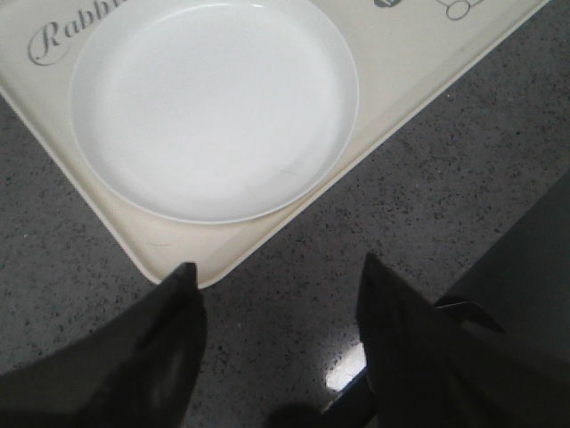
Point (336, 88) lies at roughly 295 mm from the camera.
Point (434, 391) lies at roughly 77 mm from the camera.
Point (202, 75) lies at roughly 304 mm from the camera.
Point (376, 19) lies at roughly 325 mm from the camera.
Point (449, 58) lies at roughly 314 mm from the camera.
